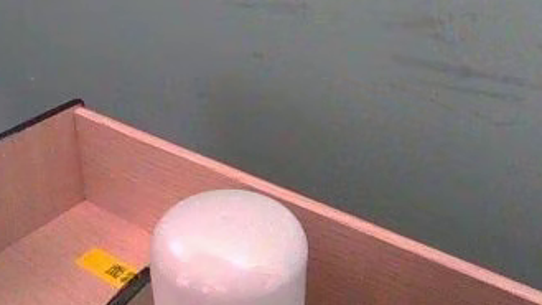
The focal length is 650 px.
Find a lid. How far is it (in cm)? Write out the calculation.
Location: (228, 248)
Endpoints: (152, 278), (303, 278)
Size in pixels = 303 - 152 = 151 px
Real size ≈ 3.4 cm
Depth = focal length × real size / size in pixels = 650 × 3.4 / 151 = 14.6 cm
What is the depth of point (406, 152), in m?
0.321
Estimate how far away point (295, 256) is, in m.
0.141
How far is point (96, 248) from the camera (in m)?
0.310
